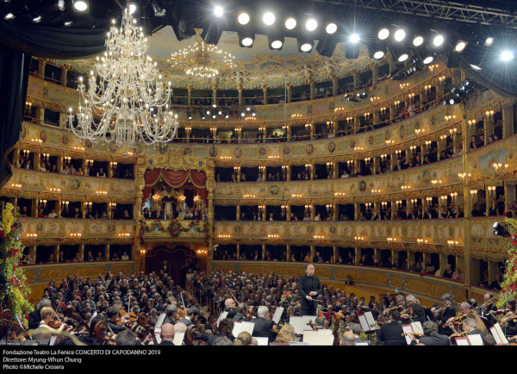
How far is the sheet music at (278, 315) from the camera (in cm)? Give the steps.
Opposite edges: (281, 306), (275, 323)
Physical size ≈ 36.3 cm
Size in the image = √((281 - 275)² + (323 - 306)²) = 18 px
Focal length ≈ 430 px
Depth = focal length × physical size / size in the image = 430 × 36.3 / 18 = 867.2 cm
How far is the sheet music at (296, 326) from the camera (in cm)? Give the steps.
Opposite edges: (297, 316), (297, 334)
Physical size ≈ 33.8 cm
Size in the image = 334 - 316 = 18 px
Depth = focal length × physical size / size in the image = 430 × 33.8 / 18 = 807.4 cm
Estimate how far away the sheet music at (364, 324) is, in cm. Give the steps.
Opposite edges: (360, 315), (367, 331)
Physical size ≈ 39.7 cm
Size in the image = √((367 - 360)² + (331 - 315)²) = 17 px
Depth = focal length × physical size / size in the image = 430 × 39.7 / 17 = 1004.2 cm
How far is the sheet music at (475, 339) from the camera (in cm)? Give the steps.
Opposite edges: (468, 339), (482, 339)
Physical size ≈ 20.1 cm
Size in the image = 482 - 468 = 14 px
Depth = focal length × physical size / size in the image = 430 × 20.1 / 14 = 617.4 cm
